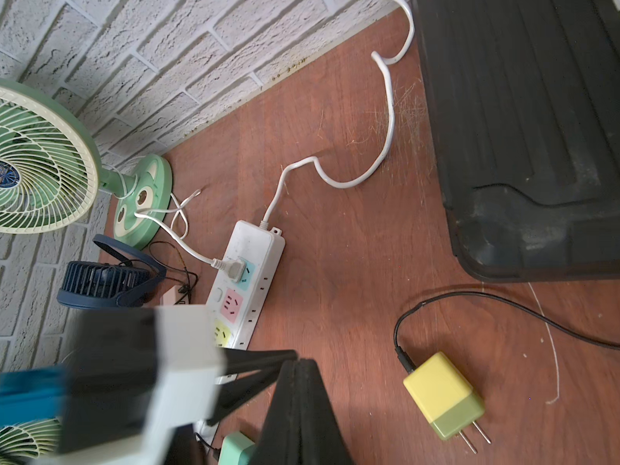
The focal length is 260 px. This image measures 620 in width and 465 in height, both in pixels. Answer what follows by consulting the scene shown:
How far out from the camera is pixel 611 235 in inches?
5.77

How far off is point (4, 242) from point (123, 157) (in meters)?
0.319

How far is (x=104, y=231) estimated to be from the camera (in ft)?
2.464

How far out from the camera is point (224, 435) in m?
0.348

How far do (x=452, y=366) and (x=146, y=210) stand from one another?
598 millimetres

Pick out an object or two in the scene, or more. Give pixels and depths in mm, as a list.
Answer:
- power strip (248, 277): 340 mm
- green fan (9, 157): 411 mm

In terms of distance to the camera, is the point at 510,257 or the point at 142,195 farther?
the point at 142,195

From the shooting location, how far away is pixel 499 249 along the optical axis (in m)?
0.172

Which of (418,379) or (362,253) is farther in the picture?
(362,253)

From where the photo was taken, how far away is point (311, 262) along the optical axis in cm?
33.3

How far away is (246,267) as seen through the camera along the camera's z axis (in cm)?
34.7

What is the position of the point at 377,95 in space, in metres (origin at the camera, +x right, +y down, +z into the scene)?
(0.086, -0.163, 0.334)

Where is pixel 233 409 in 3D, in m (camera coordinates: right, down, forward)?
(-0.053, 0.113, 0.178)

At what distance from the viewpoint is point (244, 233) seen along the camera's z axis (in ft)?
1.196

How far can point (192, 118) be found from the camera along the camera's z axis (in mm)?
555

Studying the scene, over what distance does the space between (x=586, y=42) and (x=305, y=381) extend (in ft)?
0.839

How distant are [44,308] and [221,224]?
595 mm

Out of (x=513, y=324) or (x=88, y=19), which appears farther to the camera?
(x=88, y=19)
